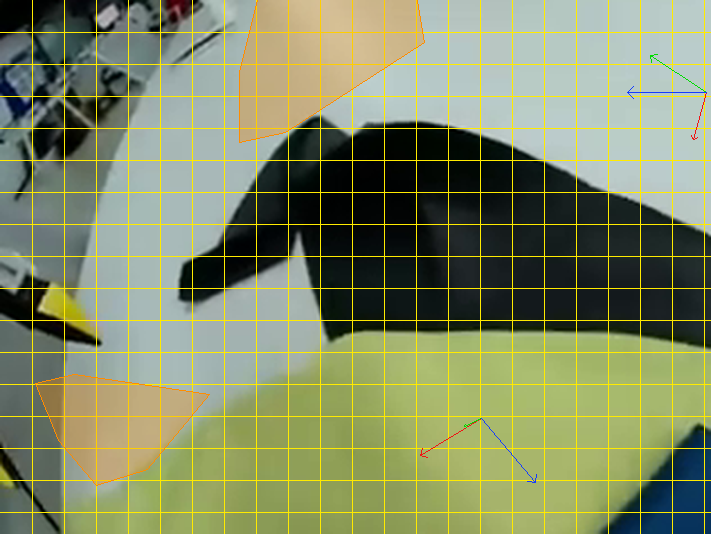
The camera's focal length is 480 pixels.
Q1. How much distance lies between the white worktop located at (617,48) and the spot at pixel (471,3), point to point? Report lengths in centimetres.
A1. 19.9

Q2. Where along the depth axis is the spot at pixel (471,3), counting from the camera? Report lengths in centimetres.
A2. 43.4

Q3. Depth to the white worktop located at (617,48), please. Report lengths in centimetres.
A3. 28.6

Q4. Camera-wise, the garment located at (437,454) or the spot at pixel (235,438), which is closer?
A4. garment located at (437,454)

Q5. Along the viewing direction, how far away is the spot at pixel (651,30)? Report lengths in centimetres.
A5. 29.0

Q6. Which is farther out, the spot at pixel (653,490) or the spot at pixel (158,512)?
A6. spot at pixel (158,512)

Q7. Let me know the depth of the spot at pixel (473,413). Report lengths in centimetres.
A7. 16.4

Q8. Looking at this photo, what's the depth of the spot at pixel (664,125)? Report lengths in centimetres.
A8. 22.0

